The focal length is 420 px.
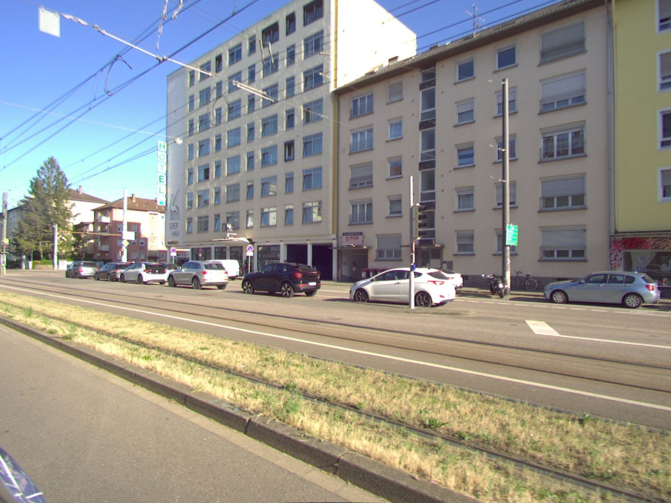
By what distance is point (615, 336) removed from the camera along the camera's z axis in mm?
9272

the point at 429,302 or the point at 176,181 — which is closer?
the point at 429,302

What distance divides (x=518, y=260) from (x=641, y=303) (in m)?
8.03

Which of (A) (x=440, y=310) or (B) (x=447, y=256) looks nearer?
(A) (x=440, y=310)

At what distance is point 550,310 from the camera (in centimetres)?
1591

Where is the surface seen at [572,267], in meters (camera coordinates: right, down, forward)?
(12.80, 0.83, 22.73)

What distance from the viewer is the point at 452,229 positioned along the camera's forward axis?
2720 cm

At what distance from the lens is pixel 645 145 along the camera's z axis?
2072cm

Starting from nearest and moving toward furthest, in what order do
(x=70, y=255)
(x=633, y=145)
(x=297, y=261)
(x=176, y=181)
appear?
1. (x=633, y=145)
2. (x=297, y=261)
3. (x=176, y=181)
4. (x=70, y=255)

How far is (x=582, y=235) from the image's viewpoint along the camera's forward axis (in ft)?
73.9

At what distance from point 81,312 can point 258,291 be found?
8839 mm

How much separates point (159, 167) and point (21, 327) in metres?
47.8

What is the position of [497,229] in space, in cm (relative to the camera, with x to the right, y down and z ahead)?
(980, -133, 2542)

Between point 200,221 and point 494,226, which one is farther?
point 200,221

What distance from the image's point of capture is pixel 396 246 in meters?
30.3

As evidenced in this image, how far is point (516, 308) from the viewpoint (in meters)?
16.7

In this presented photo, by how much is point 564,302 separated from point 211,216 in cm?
3627

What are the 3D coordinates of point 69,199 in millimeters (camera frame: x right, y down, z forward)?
(-50735, -9682, 79451)

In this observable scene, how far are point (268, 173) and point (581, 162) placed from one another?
25.7 meters

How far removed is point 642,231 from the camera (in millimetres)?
20715

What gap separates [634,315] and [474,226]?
12328 millimetres

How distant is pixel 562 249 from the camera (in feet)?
75.9

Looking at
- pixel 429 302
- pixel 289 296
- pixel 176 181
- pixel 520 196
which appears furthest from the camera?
pixel 176 181
